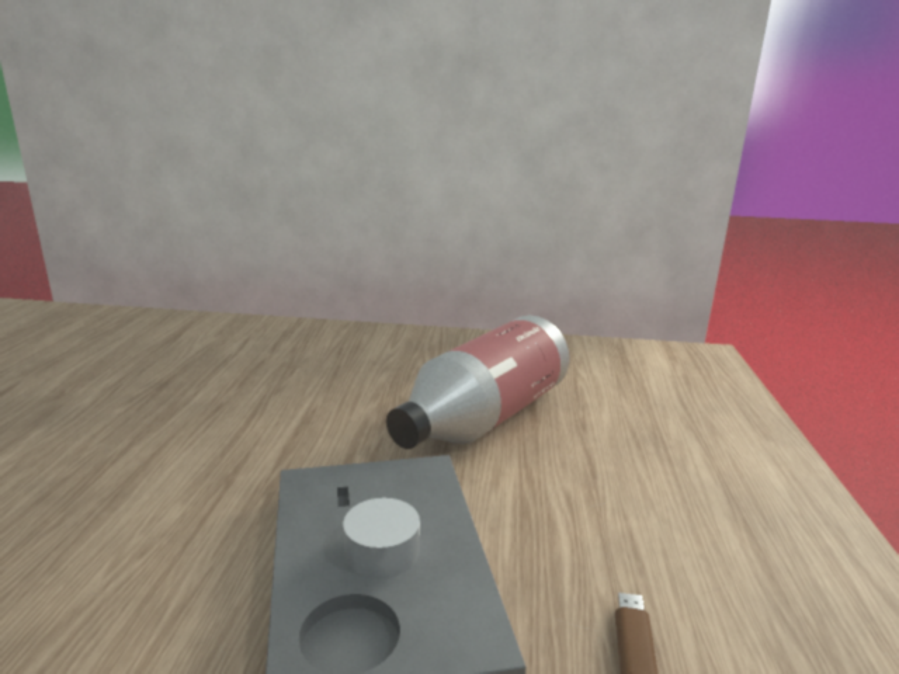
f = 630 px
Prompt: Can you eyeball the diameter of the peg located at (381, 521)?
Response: 39 mm

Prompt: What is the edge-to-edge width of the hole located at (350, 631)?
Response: 45 mm

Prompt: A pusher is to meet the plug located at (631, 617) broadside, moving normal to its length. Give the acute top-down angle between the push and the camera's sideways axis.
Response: 9 degrees

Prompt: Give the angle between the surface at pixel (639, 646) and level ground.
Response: 0 degrees

